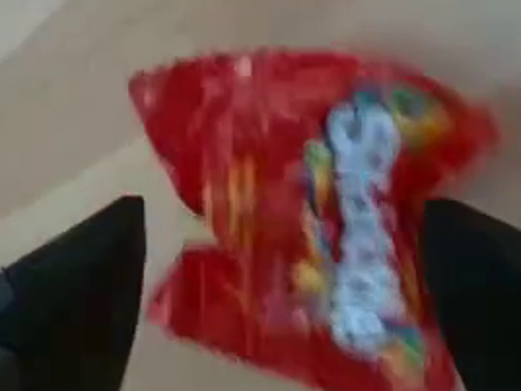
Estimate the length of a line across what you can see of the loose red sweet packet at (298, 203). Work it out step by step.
Physical size ≈ 7.2 cm
Edges: (273, 370), (321, 53)
Apparent size = √((321 − 273)² + (370 − 53)²) = 321 px
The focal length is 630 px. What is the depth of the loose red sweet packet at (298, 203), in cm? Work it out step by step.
Depth = focal length × physical size ÷ apparent size = 630 × 7.2 ÷ 321 = 14.1 cm
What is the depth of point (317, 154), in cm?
13.0
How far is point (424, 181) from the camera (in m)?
0.12
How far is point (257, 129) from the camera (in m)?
0.14
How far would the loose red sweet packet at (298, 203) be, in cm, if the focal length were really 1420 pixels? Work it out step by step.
Depth = focal length × physical size ÷ apparent size = 1420 × 7.2 ÷ 321 = 31.9 cm
